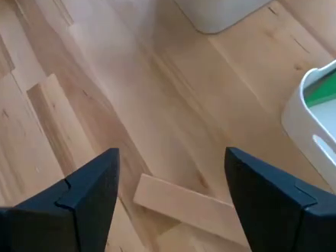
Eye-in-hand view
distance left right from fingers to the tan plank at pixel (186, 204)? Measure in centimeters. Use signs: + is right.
2.4
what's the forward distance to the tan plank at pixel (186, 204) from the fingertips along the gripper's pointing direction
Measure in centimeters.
10.4
